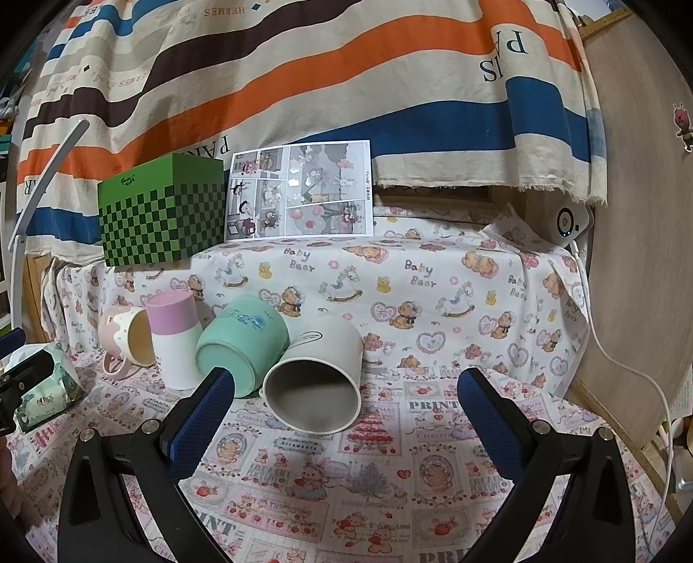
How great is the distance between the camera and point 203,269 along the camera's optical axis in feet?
0.98

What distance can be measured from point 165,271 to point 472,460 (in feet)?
1.34

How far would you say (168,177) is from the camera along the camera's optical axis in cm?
24.7

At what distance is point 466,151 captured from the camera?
0.27 metres

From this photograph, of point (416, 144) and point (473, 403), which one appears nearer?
point (473, 403)

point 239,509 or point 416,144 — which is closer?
point 239,509

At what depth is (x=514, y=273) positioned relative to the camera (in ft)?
0.90

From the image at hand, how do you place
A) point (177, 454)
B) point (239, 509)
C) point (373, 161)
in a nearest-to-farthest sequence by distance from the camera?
point (177, 454) → point (239, 509) → point (373, 161)

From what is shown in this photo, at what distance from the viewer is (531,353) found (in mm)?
268

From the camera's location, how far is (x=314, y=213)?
1.238ft

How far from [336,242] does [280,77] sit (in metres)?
0.30

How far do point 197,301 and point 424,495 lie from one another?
0.33 m

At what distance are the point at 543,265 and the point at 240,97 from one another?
20.45 inches

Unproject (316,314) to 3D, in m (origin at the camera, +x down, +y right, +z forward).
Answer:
(0.038, -0.035, 0.306)

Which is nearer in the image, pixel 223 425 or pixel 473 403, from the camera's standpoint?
pixel 473 403

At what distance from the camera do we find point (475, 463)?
165 millimetres

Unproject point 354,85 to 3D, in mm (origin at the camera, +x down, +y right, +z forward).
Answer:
(-299, 12, 328)

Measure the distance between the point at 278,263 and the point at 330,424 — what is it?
178 mm

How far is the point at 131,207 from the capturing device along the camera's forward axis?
0.849 feet

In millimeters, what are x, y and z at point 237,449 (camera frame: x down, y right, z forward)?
(146, -96, 186)

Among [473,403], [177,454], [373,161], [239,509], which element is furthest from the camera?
[373,161]

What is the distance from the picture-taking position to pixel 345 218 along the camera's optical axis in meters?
0.38

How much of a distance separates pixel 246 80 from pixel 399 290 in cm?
42.4
